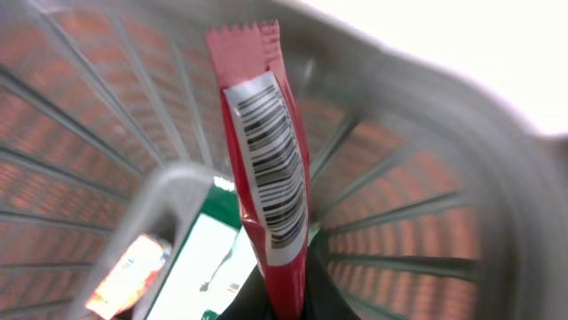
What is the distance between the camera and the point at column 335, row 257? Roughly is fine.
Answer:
27cm.
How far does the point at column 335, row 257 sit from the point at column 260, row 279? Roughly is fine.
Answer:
22cm.
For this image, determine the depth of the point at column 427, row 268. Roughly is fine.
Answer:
17cm.
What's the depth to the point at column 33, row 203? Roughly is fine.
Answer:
20cm.
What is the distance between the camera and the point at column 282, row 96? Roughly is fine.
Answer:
6cm.
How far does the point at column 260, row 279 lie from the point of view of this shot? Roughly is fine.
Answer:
7cm.
